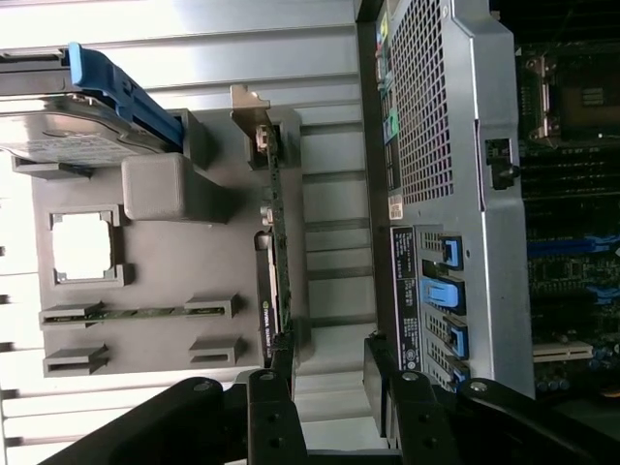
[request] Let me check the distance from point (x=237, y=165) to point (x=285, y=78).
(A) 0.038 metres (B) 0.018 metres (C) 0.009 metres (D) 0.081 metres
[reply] (D)
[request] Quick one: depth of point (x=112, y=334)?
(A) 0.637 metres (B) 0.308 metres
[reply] (B)
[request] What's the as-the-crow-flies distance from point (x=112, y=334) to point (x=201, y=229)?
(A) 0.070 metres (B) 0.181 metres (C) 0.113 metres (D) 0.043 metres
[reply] (C)
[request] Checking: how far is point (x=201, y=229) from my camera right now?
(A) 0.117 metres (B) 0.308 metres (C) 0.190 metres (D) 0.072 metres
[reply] (B)
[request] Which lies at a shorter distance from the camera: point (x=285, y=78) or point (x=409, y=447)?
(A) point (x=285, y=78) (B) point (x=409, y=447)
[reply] (B)
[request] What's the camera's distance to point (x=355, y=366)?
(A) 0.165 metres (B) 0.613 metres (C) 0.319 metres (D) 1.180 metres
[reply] (C)
